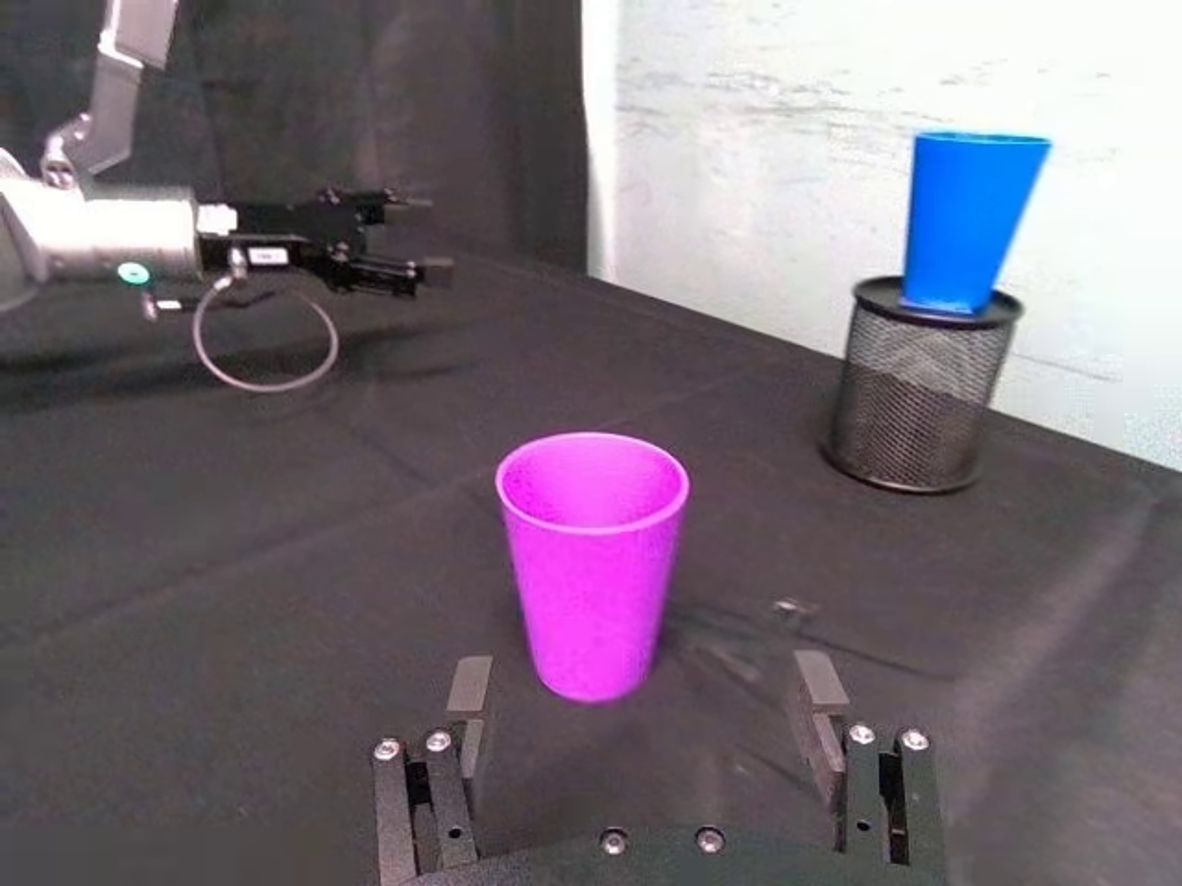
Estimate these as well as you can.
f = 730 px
depth to the purple cup: 22 centimeters
approx. length of the purple cup: 10 centimeters
estimated width of the purple cup: 5 centimeters
